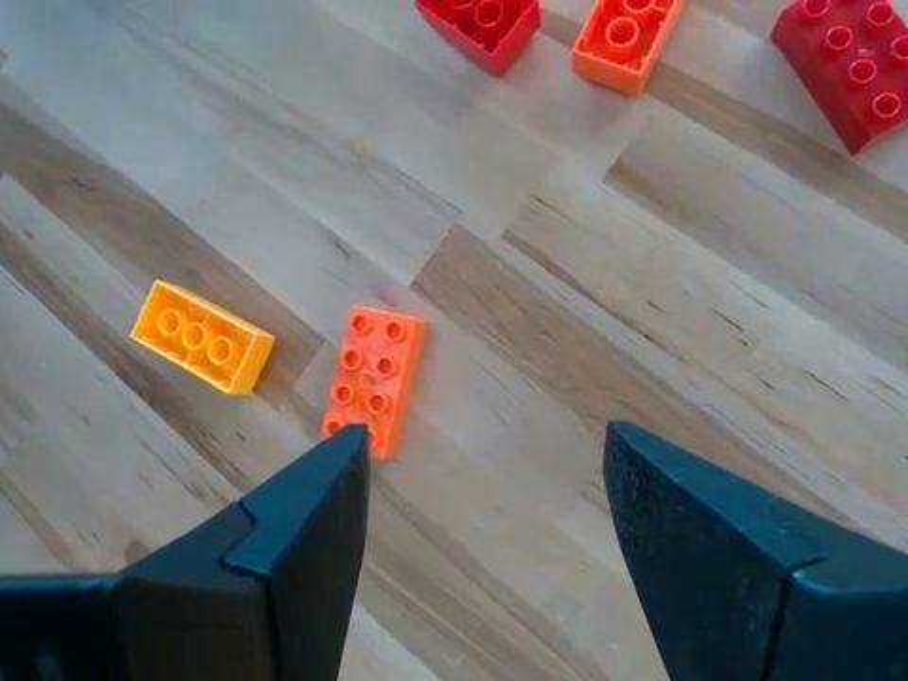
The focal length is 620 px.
In top-left-origin pixel coordinates, would checking whether the y of the orange block at (186, 328) is below the y of the red block at (867, 69) numerically return true?
no
Taking error as where the robot ended minus where it should be, in image x increasing rightward: if it should be at the orange block at (186, 328) but ended at the red block at (867, 69), is the error negative or positive?
positive
If you average the pixel positions of the red block at (867, 69) and the orange block at (186, 328), is the result to the left or right of the orange block at (186, 328)?
right
Suppose the photo is turned upside down. Does the red block at (867, 69) end up nearer the top than the orange block at (186, 328)?
no
